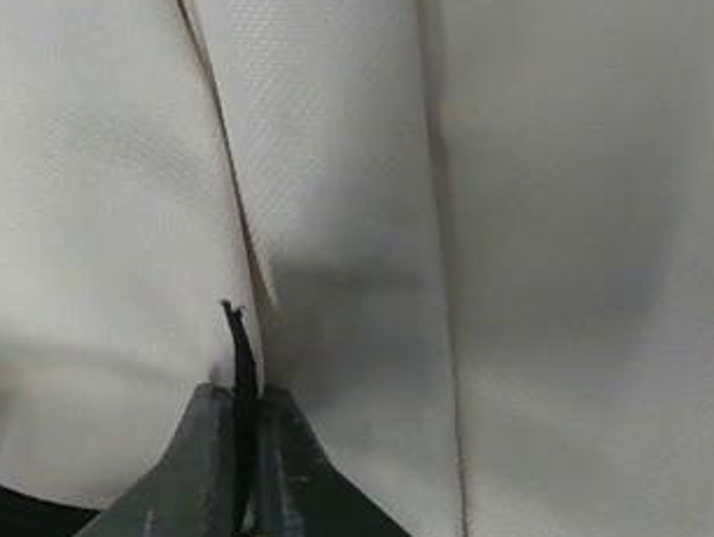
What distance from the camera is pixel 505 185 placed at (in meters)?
0.119

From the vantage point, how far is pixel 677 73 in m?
0.105

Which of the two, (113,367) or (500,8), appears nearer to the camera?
(500,8)

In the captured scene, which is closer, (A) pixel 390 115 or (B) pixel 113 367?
(A) pixel 390 115

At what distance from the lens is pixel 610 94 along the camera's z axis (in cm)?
10.8

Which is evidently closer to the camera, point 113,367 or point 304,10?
point 304,10

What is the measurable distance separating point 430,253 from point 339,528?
0.051m

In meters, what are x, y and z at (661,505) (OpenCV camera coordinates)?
(0.041, 0.032, 0.129)

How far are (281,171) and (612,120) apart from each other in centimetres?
4.3

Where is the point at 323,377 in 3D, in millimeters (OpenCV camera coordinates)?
(-5, 17, 140)

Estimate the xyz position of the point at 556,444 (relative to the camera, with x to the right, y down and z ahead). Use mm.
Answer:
(28, 25, 132)

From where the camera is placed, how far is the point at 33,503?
18.1 cm

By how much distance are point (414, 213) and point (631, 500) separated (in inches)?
1.98

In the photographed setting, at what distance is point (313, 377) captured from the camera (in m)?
0.141

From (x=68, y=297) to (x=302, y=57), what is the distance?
2.58 inches

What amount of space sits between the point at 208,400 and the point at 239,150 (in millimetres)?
35

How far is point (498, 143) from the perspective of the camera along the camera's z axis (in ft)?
0.385

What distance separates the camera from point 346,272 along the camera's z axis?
0.428 ft

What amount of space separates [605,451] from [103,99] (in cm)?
8.9

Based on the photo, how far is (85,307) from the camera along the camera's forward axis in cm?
15.5

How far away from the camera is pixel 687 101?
106 millimetres
